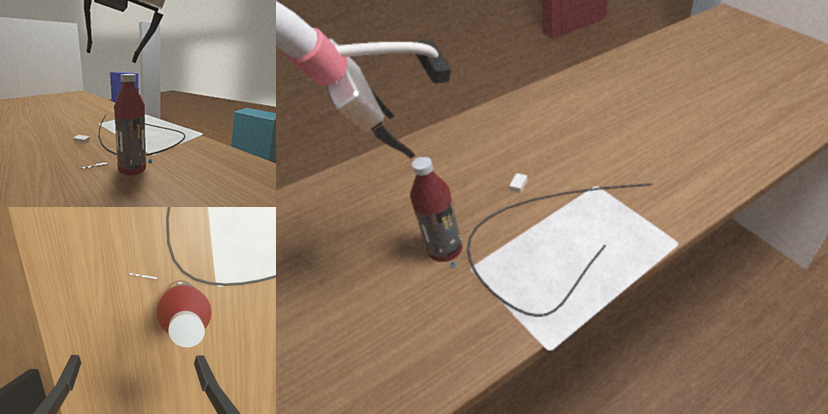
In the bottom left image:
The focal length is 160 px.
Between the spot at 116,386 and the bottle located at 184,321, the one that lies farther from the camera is the spot at 116,386.
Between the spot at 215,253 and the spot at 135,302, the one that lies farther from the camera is the spot at 135,302.
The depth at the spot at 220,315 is 33 centimeters.
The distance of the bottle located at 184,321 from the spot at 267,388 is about 35 centimeters.
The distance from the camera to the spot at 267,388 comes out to 35 centimeters.
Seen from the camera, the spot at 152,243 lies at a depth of 33 centimeters.
